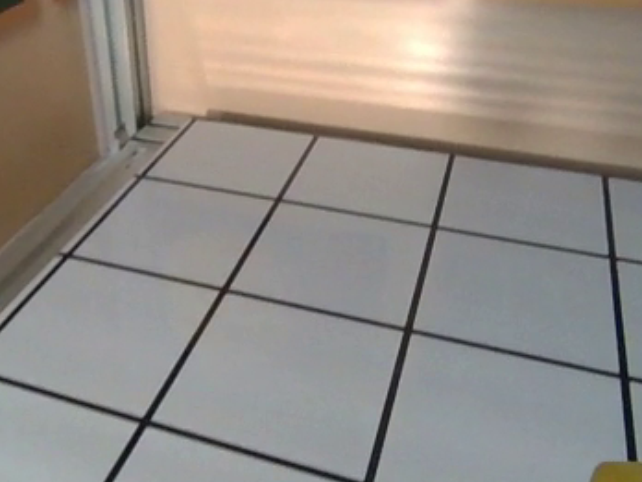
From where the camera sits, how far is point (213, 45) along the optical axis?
1.910 ft

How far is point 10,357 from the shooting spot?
346 mm

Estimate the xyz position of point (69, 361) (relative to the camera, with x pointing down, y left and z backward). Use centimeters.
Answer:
(5.9, 12.4, -34.7)

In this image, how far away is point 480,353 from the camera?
0.371 metres

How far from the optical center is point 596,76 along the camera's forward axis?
52.5 centimetres

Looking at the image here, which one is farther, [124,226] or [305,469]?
[124,226]

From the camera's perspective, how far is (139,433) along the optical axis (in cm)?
31.4

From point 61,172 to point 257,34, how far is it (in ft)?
0.615

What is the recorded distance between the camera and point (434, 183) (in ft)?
1.670

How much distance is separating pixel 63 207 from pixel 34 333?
5.16 inches

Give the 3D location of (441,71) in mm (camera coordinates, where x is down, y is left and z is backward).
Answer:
(-124, -86, -549)

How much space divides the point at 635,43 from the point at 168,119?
349 mm

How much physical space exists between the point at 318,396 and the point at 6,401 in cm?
14.5

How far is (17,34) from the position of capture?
18.74 inches

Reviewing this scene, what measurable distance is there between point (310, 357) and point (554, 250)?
0.568ft

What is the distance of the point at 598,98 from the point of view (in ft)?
1.744

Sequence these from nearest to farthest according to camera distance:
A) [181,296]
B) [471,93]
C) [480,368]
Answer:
[480,368] → [181,296] → [471,93]

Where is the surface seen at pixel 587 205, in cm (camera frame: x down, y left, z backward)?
(-2.2, -16.7, -49.1)

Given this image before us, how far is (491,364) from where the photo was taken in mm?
365

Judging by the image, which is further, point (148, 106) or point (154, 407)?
point (148, 106)

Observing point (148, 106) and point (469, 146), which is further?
point (148, 106)

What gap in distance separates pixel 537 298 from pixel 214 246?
0.595ft

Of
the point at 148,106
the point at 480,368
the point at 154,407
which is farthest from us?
the point at 148,106
